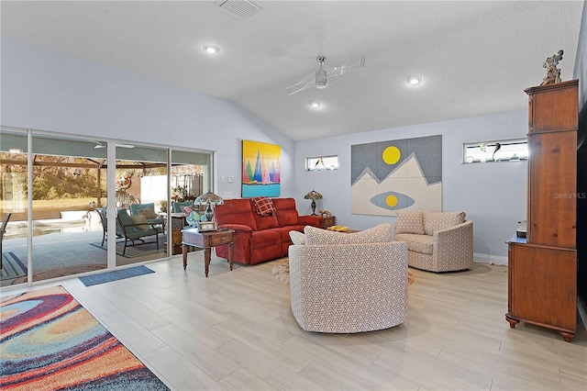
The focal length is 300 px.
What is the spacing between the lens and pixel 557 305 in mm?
2424

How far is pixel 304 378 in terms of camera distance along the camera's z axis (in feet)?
6.35

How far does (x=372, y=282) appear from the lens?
2.45 metres

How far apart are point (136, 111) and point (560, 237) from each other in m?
5.46

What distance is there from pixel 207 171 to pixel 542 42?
5.30 metres

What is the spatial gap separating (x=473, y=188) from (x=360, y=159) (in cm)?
219

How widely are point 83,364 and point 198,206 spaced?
3653 millimetres

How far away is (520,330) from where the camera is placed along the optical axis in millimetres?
2561

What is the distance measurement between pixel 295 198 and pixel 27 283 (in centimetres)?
523

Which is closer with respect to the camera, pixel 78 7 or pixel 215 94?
pixel 78 7

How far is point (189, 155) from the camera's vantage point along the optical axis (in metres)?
5.58

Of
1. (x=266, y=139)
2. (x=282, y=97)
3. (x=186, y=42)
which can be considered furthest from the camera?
(x=266, y=139)

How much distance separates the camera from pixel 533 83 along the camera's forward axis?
408 centimetres

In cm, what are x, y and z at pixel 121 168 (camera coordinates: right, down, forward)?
(-271, -43, 471)

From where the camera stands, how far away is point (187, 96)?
537cm

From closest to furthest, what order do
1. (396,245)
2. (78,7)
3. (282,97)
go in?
(396,245)
(78,7)
(282,97)

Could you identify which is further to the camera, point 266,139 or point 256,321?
point 266,139

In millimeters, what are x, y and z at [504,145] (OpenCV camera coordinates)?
(3432, -811, 4840)

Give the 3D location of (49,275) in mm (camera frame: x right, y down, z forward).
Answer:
(-3289, 1084, 4027)

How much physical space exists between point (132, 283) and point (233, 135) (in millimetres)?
3368

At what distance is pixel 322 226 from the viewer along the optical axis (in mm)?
6223

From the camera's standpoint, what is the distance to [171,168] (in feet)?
17.3

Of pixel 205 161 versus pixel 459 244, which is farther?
pixel 205 161
